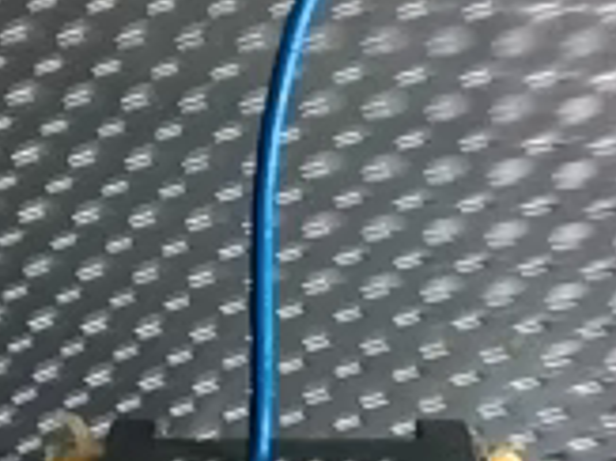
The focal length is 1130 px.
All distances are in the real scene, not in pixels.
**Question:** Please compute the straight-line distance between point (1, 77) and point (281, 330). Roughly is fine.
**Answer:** 13 cm

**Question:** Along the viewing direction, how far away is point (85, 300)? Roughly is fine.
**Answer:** 40 cm

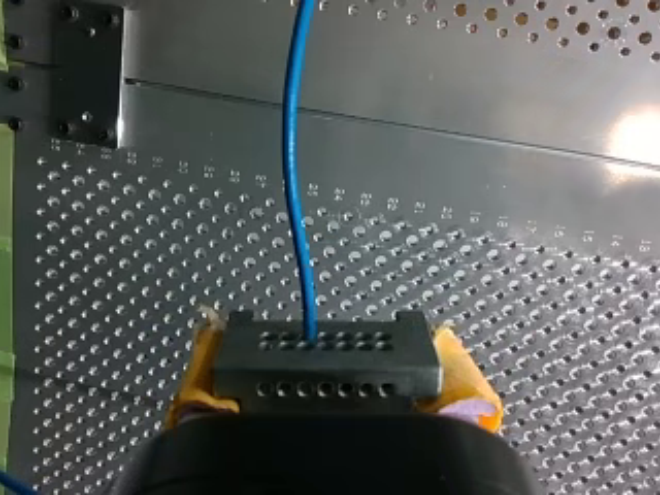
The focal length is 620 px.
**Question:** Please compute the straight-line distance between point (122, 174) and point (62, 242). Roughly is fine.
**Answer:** 8 cm

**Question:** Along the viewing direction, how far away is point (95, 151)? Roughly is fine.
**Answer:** 47 cm

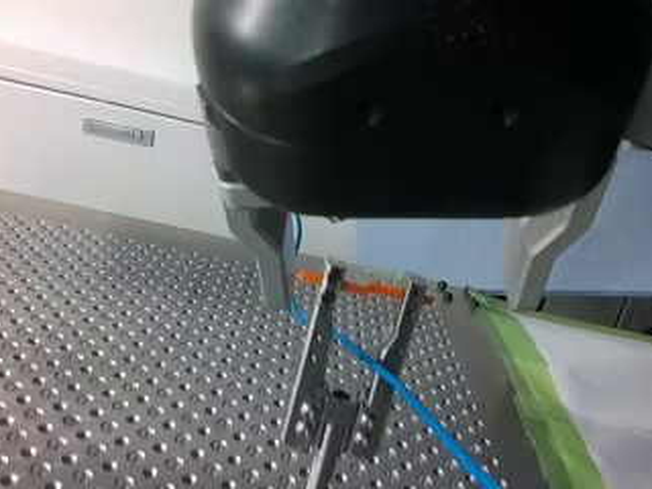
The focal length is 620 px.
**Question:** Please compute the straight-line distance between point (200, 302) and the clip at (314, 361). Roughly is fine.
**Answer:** 33 cm

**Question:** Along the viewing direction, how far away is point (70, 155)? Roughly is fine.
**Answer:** 109 cm

